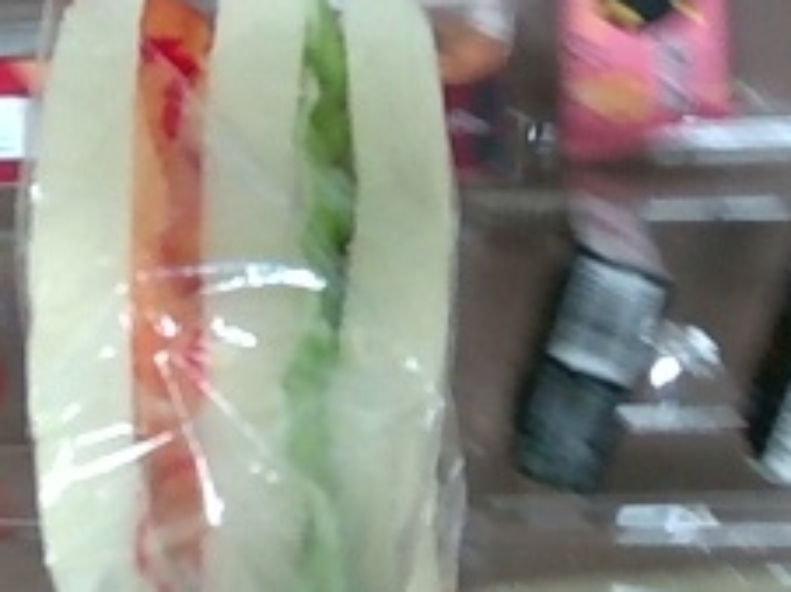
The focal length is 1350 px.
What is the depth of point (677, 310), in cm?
51.8
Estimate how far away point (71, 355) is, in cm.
14.4
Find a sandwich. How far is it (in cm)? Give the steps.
Pixel: (243, 197)
Opposite edges: (40, 490), (439, 490)
Apparent size = 439 - 40 = 399 px
Real size ~ 4.2 cm
Distance = focal length * real size / apparent size = 1350 * 4.2 / 399 = 14.2 cm
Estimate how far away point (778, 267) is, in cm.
50.8
